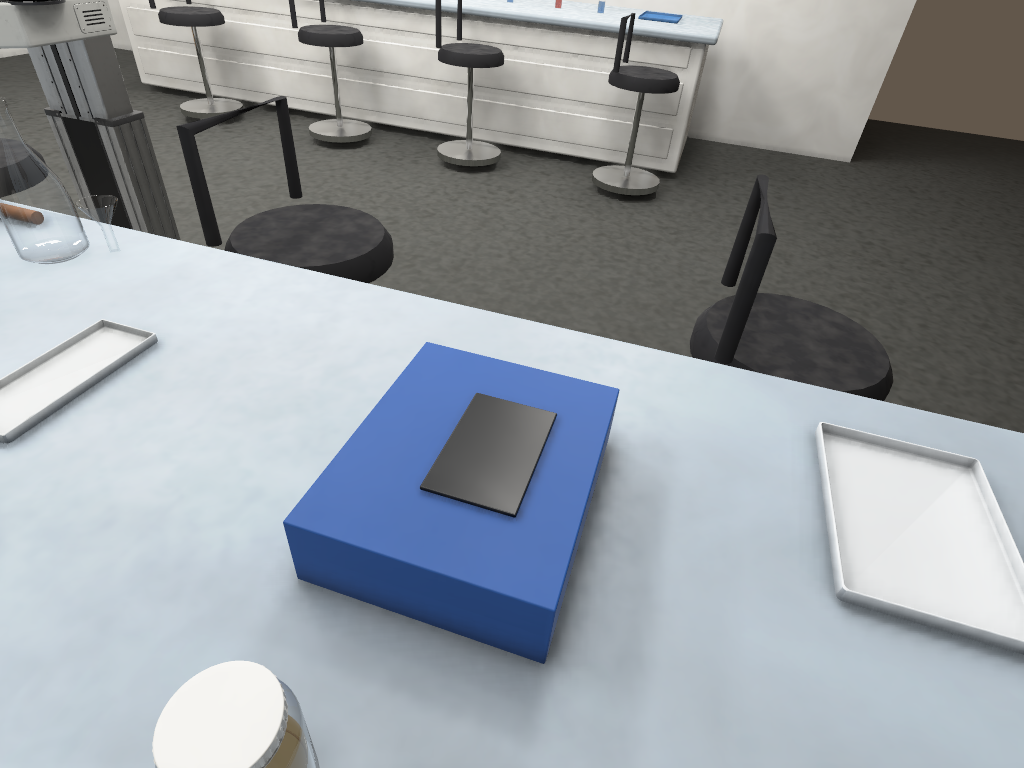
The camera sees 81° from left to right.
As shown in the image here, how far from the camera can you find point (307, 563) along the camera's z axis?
576 mm

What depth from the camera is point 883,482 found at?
0.76m

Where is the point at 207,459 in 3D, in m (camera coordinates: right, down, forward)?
(-0.367, 0.091, 0.720)

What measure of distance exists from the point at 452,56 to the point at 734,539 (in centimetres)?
371.0

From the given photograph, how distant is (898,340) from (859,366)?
5.909 feet

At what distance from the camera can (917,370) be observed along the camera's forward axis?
8.250ft

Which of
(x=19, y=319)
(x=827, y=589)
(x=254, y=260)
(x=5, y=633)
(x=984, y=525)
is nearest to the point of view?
(x=5, y=633)

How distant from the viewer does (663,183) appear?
162.72 inches

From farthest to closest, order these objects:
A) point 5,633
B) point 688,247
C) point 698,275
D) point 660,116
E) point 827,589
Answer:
point 660,116, point 688,247, point 698,275, point 827,589, point 5,633

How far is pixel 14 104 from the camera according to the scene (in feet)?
14.88

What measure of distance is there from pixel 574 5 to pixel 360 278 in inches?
153.47

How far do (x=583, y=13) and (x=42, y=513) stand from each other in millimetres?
4382

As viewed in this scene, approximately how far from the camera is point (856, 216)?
12.752ft

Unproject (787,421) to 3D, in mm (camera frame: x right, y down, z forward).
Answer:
(393, 53, 852)

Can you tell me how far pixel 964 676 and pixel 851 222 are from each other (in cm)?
388.7

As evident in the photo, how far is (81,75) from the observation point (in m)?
1.48

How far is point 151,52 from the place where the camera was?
483.5 cm

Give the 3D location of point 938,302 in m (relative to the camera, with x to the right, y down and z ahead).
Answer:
(2.153, -0.411, 3.014)

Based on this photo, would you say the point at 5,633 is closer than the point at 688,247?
Yes

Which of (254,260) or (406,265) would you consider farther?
(406,265)

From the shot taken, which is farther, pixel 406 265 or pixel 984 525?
pixel 406 265

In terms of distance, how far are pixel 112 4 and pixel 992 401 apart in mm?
7975

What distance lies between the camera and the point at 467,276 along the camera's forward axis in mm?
2892
